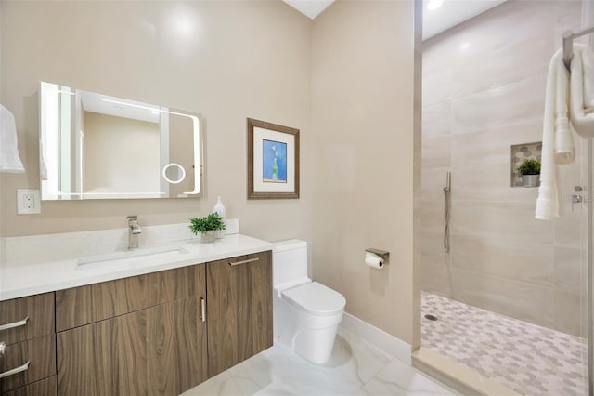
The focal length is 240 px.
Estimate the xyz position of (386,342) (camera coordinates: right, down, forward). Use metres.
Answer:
(0.68, 1.09, 1.81)

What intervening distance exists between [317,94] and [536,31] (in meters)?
1.88

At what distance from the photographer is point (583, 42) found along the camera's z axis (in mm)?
1113

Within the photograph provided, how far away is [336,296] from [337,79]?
6.18 feet

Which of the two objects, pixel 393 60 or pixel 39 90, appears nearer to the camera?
pixel 39 90

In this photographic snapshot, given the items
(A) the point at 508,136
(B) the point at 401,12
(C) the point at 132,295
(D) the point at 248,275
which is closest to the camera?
(C) the point at 132,295

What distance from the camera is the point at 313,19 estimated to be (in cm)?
247

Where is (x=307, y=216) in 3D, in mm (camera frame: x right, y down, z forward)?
(111, 188, 2486)

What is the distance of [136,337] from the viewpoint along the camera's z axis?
3.55ft

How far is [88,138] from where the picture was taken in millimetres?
1404

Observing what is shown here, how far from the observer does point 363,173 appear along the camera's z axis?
6.58ft

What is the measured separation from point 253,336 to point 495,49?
10.4 ft

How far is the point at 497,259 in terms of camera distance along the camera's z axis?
88.5 inches

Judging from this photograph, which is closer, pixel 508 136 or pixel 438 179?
pixel 508 136

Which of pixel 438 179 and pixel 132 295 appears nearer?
pixel 132 295

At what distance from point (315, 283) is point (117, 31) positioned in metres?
2.19

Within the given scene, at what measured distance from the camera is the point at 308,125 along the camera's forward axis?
248cm

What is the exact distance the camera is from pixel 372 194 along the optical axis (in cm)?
194

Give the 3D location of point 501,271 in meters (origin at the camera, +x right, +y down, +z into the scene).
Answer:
(1.91, 0.69, 2.23)

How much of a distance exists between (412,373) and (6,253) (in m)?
2.43

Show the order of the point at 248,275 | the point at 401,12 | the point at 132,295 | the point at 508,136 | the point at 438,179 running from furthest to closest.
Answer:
1. the point at 438,179
2. the point at 508,136
3. the point at 401,12
4. the point at 248,275
5. the point at 132,295

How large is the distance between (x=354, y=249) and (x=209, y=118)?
161 cm

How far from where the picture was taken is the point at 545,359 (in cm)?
165
